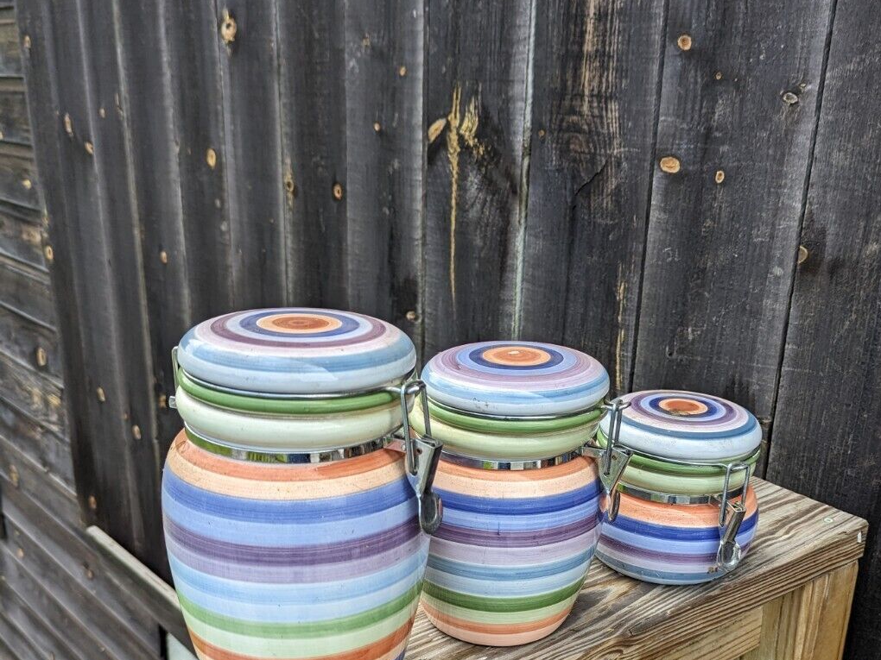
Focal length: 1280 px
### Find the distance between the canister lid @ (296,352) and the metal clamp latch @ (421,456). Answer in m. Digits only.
0.087

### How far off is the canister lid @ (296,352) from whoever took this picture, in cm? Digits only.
61.9

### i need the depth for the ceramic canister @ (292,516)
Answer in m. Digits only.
0.614

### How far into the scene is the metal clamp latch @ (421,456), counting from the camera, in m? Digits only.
0.662

